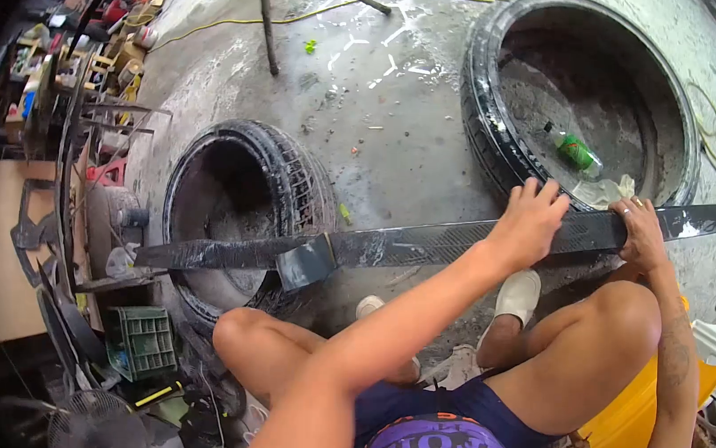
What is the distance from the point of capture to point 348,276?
75.9 centimetres

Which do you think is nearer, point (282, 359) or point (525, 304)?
point (282, 359)

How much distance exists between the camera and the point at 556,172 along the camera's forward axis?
1.864 feet

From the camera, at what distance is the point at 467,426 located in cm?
30.3

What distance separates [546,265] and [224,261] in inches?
30.89

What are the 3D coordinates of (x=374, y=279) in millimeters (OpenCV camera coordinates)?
(44, 150, 733)

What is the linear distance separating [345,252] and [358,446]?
361mm

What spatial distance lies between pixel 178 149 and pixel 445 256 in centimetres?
126.3

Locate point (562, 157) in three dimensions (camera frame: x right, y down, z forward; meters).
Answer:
(0.530, -0.182, 0.553)

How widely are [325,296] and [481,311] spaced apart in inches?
17.49

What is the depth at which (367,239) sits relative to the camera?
1.468 ft

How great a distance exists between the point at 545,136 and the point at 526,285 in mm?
396

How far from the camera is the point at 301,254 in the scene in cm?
48.4

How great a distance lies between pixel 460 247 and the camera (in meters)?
0.394

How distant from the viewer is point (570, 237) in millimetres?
326

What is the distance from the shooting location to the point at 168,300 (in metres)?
1.146

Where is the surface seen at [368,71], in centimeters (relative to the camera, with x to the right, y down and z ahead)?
(2.2, -47.8, 76.0)

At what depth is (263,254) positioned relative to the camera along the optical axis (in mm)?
521

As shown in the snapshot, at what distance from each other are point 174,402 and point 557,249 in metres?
1.630
